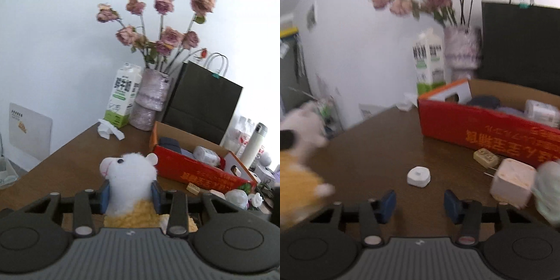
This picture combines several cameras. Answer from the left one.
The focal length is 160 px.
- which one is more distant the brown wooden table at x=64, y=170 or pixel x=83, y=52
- It's pixel x=83, y=52.
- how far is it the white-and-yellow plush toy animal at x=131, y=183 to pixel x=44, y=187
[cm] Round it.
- 19 centimeters
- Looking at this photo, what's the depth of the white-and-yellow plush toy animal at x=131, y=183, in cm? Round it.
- The white-and-yellow plush toy animal at x=131, y=183 sits about 12 centimeters away.
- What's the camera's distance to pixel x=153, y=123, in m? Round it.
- About 0.65 meters.
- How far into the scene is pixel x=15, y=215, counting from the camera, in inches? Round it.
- I'd say 2 inches.
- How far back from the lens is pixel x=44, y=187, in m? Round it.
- Somewhere near 0.23 meters.
